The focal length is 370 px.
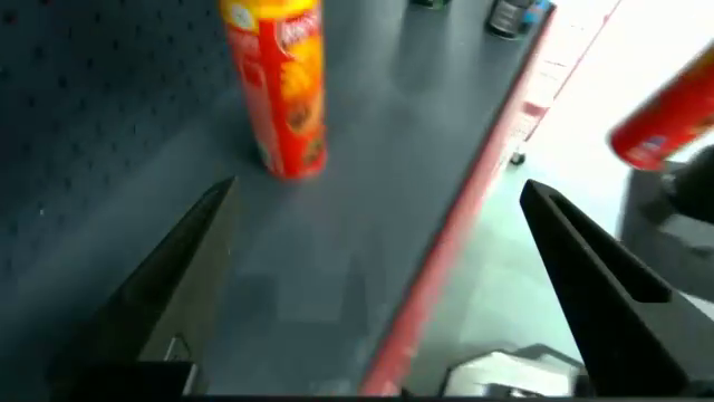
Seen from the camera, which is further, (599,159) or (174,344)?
(599,159)

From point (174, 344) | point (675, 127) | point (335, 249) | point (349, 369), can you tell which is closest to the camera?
point (174, 344)

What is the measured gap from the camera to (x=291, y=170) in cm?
35.4

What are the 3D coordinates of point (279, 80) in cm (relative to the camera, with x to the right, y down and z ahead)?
(-5.5, -9.3, 26.3)

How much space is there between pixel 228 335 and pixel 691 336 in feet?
0.944

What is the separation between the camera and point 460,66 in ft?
1.499

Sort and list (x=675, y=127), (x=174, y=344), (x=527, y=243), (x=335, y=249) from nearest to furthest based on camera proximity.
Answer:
(x=174, y=344) → (x=675, y=127) → (x=335, y=249) → (x=527, y=243)

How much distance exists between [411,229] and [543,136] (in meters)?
1.578

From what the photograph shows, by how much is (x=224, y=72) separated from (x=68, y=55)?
16.7 cm

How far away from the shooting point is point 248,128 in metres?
0.399

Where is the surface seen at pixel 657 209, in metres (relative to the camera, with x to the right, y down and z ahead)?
(0.405, -0.002, 0.486)

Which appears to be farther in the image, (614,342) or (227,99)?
(227,99)

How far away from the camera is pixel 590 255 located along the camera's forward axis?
3.56 inches

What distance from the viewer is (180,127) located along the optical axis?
39.3 cm

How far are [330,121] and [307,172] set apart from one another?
3.06 inches

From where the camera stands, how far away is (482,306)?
1.258 metres

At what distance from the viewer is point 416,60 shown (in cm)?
46.1

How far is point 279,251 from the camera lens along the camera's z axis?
1.077 ft

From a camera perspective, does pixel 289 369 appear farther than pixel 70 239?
No

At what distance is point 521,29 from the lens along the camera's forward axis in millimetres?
488

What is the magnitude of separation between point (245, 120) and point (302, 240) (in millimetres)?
164

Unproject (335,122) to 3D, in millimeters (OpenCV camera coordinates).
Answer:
(-23, -98, 406)
